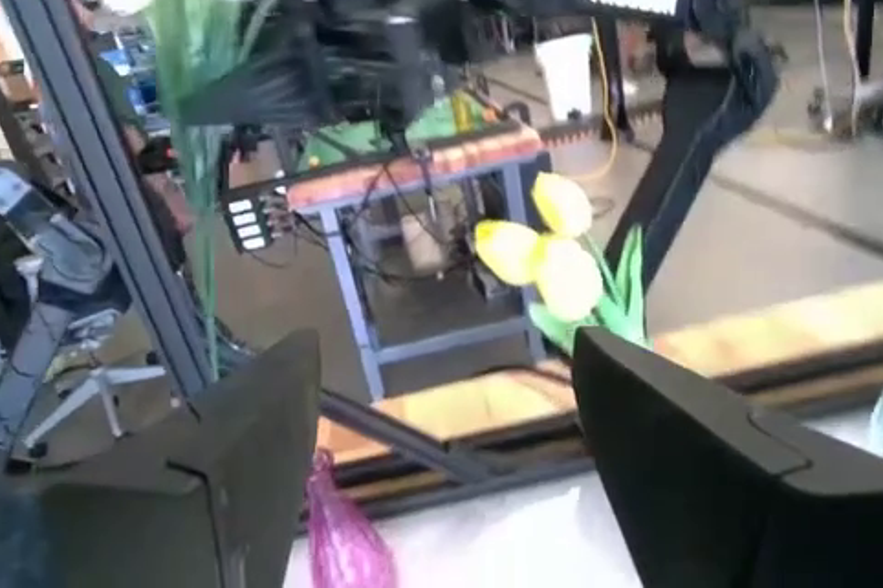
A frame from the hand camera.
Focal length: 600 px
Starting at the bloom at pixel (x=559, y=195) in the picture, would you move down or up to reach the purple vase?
down
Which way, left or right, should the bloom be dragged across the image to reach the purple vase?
left
